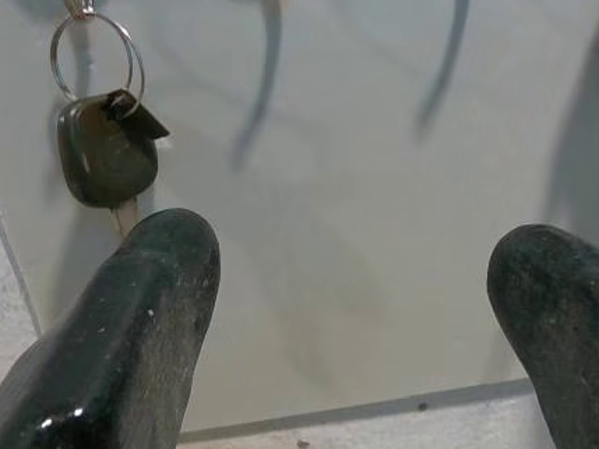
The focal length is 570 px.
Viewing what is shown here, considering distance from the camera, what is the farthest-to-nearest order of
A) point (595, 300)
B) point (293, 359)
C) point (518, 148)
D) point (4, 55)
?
point (293, 359) > point (518, 148) > point (4, 55) > point (595, 300)

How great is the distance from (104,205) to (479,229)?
0.135 meters

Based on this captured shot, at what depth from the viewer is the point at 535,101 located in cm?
19.9

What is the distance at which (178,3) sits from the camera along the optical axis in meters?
0.179

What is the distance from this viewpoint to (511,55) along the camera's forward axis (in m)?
0.192

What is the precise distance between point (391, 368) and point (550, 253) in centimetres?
16.8

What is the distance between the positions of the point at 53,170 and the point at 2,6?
0.054m

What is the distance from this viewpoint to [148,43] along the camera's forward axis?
183 mm

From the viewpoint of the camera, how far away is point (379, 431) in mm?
255

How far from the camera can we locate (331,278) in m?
0.220

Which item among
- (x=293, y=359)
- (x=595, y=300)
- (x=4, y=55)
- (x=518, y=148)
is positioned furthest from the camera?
(x=293, y=359)

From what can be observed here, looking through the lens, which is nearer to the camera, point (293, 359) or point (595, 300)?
point (595, 300)

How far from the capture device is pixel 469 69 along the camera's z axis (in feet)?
0.634

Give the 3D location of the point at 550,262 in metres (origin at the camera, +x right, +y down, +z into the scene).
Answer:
(0.036, 0.006, 0.082)

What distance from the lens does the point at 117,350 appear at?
0.062 m

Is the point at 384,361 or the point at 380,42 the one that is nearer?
the point at 380,42

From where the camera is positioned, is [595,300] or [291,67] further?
[291,67]

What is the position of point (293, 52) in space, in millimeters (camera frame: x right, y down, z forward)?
(-2, -58, 188)

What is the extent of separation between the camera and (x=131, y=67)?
185 millimetres

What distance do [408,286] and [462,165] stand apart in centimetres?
5.2

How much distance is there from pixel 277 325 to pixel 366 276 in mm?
40

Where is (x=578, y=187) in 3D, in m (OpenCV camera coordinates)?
(0.106, -0.014, 0.212)
